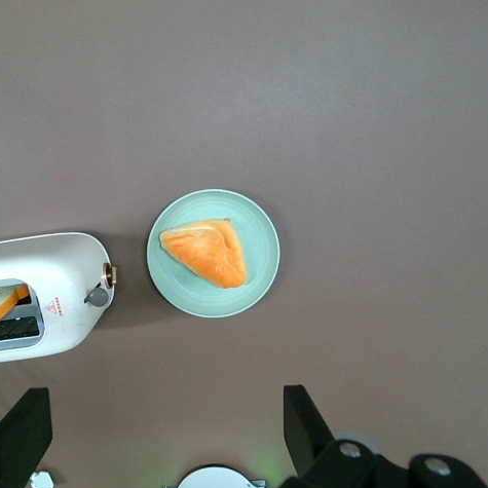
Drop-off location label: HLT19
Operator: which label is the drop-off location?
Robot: The drop-off location is HLT19.
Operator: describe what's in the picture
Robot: A triangular piece of bread sits on a light green plate on a grey-brown surface, with a white toaster to the left and black gripper jaws at the bottom.
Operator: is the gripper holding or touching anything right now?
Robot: No, nothing between the jaws.
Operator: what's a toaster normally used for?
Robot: It's used to brown slices of bread with heat.
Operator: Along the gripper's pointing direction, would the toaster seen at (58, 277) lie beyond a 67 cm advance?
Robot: no
